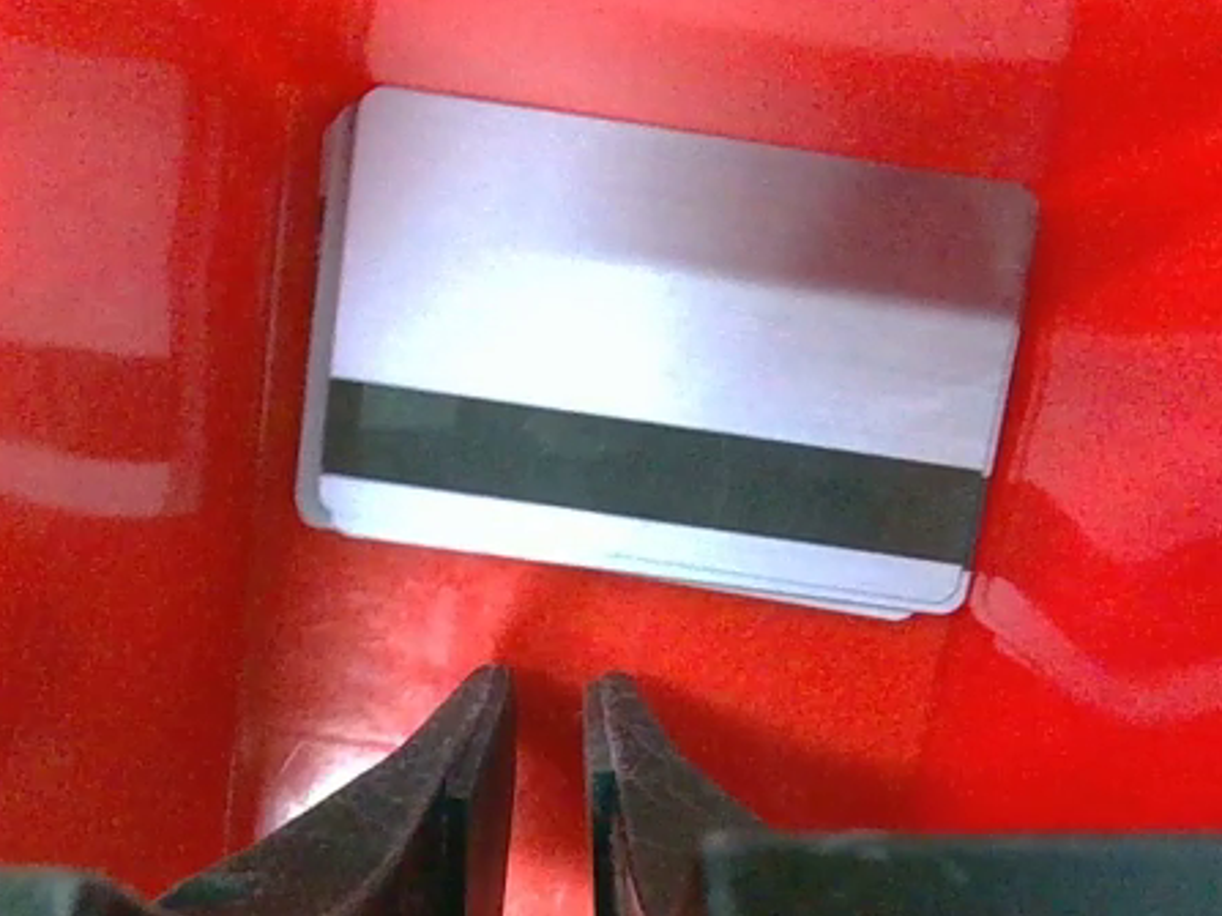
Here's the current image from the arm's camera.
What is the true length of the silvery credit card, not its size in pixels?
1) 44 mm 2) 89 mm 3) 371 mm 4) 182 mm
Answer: 2)
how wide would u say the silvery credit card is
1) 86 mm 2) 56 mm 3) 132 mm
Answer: 2)
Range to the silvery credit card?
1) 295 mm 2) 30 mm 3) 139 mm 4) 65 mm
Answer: 3)
